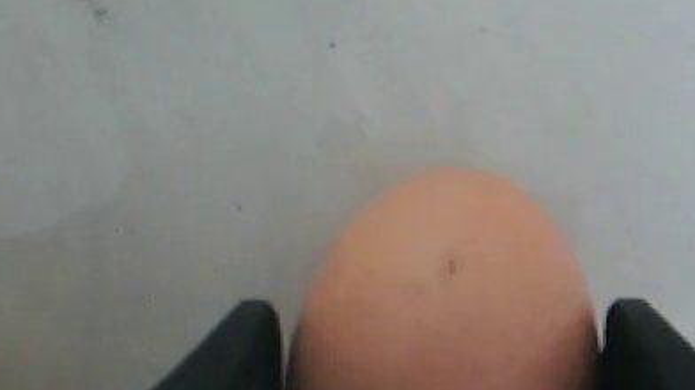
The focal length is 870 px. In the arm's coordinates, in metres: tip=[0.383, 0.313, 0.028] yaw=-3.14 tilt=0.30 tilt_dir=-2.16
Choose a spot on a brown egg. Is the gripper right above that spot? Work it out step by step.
Brown egg: at (438, 380)
Going straight down, the gripper lands at: (446, 360)
Gap right in the picture ≈ -0.004 m
Gap up in the picture ≈ 0.003 m
Picture right, in the arm's axes = (cos(yaw), sin(yaw)) = (cos(-3.14), sin(-3.14)) = (-1.000, -0.002)
Picture up, in the arm's axes = (-sin(yaw), cos(yaw)) = (0.002, -1.000)
Move = gap right * picture right + gap up * picture up = -0.004 * (-1.000, -0.002) + 0.003 * (0.002, -1.000) = (0.004, -0.003) m
Target = tip + move = (0.383, 0.313) + (0.004, -0.003) = (0.387, 0.310) m
Distance to move = sqrt(0.004^2 + (-0.003)^2) = 0.005 m
Lined up (within 0.02 m)? 0.005 < 0.02, so yes
